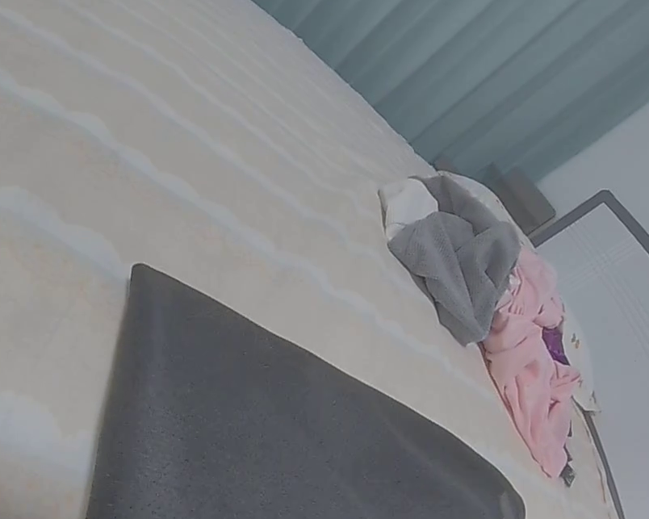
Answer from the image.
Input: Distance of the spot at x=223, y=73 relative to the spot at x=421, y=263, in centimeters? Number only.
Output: 26.9
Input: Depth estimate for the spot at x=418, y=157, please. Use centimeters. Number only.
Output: 124.6
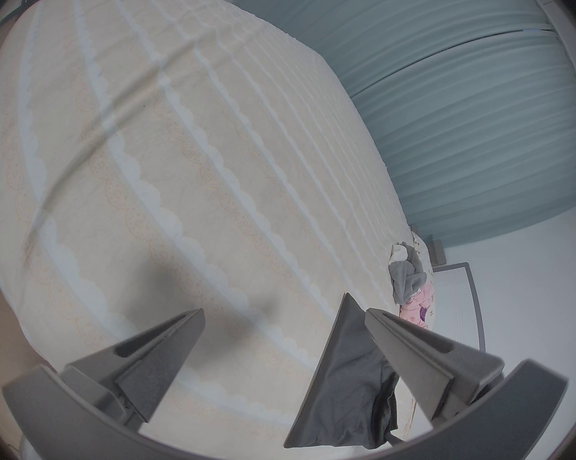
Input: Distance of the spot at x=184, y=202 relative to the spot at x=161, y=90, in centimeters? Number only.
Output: 12.9
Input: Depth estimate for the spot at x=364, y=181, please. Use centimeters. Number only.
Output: 52.7
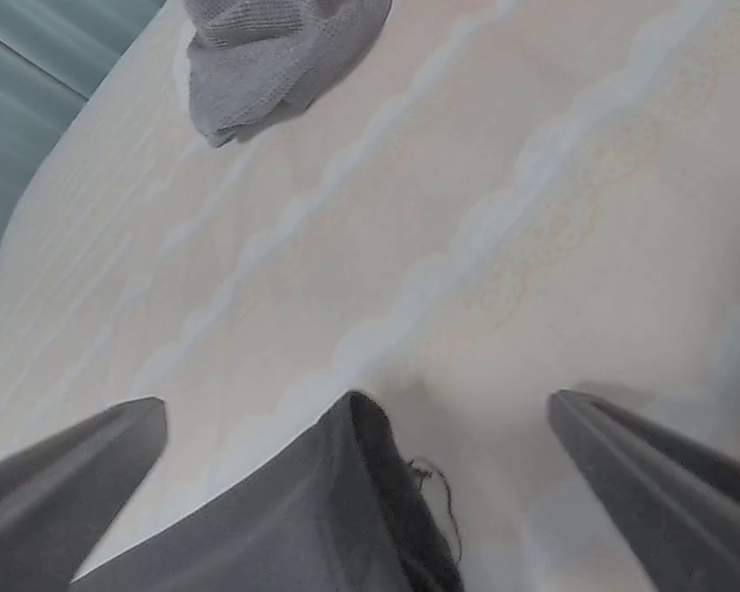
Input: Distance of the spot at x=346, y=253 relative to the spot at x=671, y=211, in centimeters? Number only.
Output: 10.9
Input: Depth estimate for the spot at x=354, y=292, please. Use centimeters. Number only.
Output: 16.0
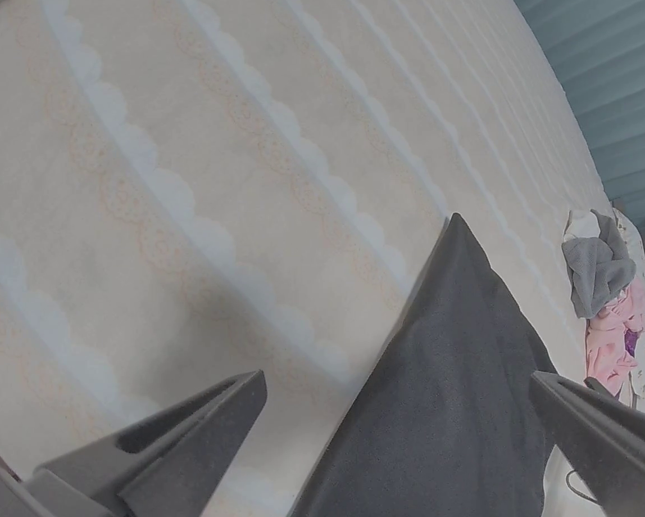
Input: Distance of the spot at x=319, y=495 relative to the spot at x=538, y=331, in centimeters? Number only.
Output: 30.6
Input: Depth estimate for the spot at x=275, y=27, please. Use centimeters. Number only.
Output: 16.9
